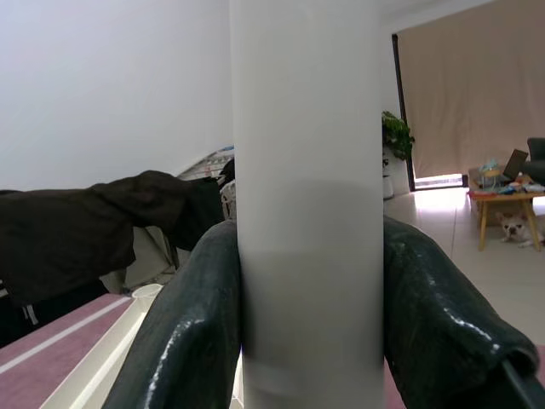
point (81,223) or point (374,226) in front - Point (374,226)
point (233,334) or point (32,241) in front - Point (233,334)
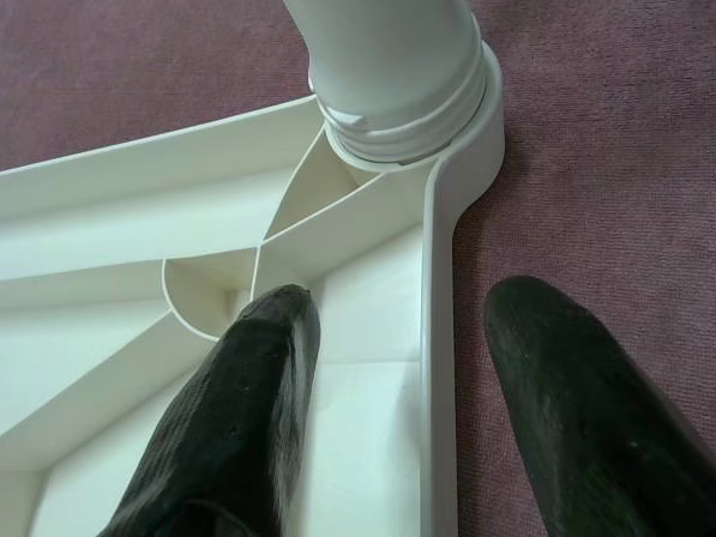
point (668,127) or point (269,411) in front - Point (269,411)
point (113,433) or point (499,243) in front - Point (499,243)
